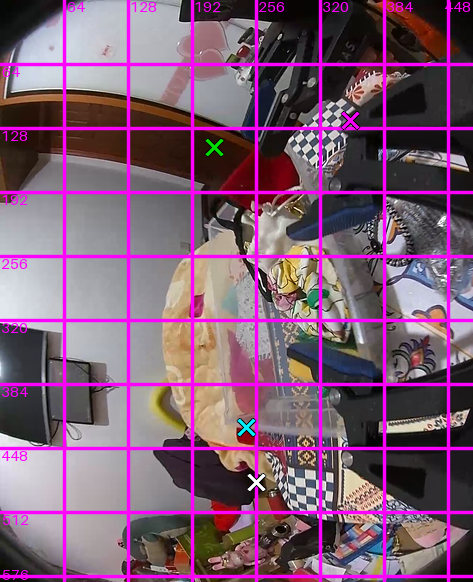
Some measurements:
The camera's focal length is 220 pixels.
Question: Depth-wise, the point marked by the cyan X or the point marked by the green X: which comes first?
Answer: point marked by the cyan X

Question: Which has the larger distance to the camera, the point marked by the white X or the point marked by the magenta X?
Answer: point marked by the white X

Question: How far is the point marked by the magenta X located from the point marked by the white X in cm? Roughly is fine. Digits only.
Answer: 87

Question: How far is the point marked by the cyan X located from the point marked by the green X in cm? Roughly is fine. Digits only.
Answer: 230

